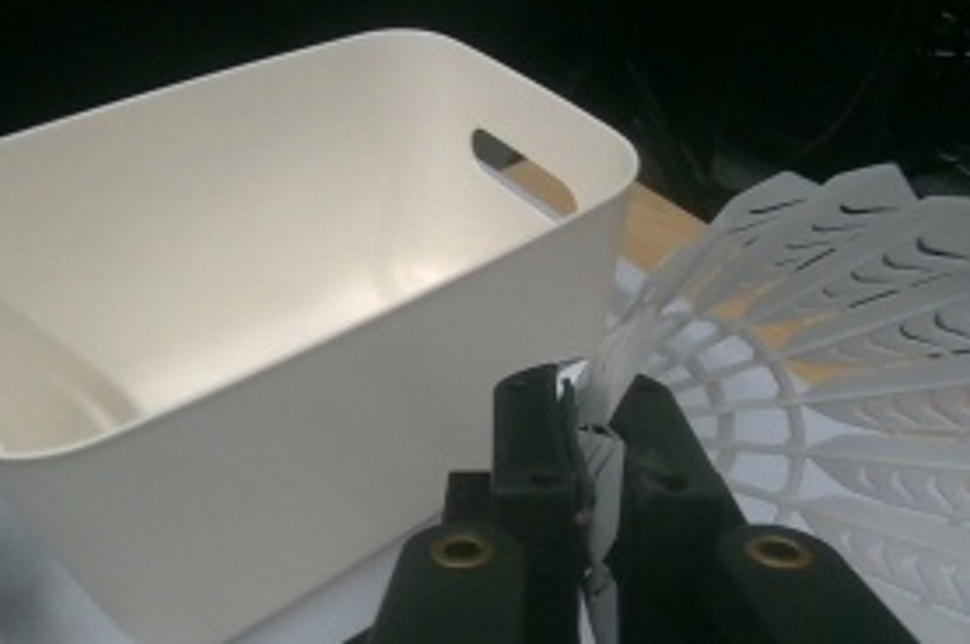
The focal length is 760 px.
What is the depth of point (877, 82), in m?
1.303
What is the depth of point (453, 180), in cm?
41.8
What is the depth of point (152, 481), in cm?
22.2
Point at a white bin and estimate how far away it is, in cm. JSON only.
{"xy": [218, 281], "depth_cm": 40.4}
